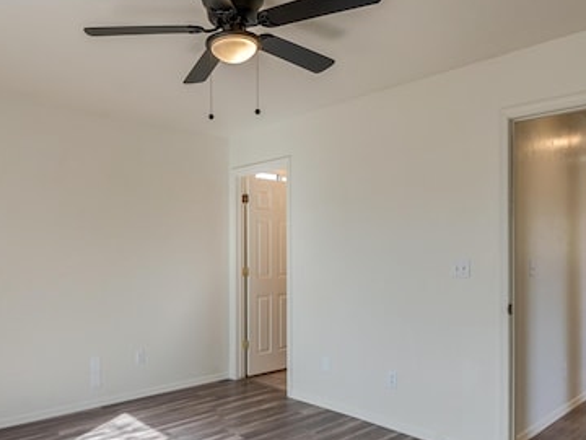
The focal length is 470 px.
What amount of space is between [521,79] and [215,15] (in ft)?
6.40

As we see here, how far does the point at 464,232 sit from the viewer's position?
3241 mm

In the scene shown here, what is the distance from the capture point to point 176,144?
178 inches

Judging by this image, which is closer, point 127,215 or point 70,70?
point 70,70

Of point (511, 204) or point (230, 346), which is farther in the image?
point (230, 346)

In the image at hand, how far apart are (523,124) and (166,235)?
9.87 feet

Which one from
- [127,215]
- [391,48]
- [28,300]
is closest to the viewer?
[391,48]

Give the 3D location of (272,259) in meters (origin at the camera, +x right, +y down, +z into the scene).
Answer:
(-0.25, 0.45, 5.17)

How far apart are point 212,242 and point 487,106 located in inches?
108

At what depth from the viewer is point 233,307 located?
4.83 metres

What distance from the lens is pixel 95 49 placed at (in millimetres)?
2709

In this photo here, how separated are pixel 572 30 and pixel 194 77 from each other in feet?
6.74

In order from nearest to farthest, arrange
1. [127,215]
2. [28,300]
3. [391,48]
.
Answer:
[391,48]
[28,300]
[127,215]

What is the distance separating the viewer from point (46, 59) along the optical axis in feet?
9.24

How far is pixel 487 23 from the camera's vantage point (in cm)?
269

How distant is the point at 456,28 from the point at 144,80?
195 cm

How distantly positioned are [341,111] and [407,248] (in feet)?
4.10

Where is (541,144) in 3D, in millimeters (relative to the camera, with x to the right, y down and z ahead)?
(1813, -548, 3798)

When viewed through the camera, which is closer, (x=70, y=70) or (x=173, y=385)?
(x=70, y=70)

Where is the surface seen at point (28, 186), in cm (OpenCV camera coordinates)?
(-207, -26, 350)

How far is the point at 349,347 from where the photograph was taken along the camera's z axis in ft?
12.5

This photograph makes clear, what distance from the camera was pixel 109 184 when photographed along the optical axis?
3.99m

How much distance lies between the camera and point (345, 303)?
3861mm
